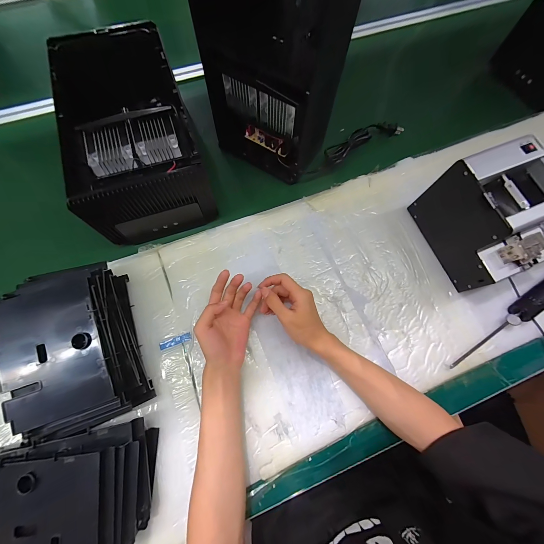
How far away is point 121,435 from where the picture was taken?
0.325m

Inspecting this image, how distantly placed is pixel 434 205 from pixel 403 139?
119.9 cm

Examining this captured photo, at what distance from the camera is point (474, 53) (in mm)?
867

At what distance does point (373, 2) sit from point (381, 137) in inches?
58.72

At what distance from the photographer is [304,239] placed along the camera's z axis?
466 mm

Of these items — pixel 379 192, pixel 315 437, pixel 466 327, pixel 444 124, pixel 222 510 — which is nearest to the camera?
pixel 222 510

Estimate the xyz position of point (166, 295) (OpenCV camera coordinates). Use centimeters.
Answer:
(-17.7, 4.0, 42.5)

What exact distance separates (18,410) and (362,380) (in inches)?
17.35

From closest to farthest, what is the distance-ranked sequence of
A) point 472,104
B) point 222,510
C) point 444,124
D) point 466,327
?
point 222,510
point 466,327
point 472,104
point 444,124

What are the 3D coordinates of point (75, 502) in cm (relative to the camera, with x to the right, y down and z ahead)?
(-22.9, 26.7, 29.4)

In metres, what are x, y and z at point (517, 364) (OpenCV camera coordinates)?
(0.405, 0.153, 0.417)

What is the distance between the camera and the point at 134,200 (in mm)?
404

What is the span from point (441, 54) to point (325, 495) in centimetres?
149.0

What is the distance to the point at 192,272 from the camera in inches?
17.35

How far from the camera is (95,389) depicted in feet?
1.045

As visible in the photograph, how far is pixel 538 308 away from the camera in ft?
1.326

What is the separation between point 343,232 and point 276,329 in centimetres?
21.8

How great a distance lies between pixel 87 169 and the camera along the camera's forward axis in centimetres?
39.0

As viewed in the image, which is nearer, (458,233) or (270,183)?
(458,233)

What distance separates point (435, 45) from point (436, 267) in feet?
3.729

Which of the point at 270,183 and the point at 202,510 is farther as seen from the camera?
the point at 270,183

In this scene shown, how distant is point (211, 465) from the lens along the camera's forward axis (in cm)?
31.6
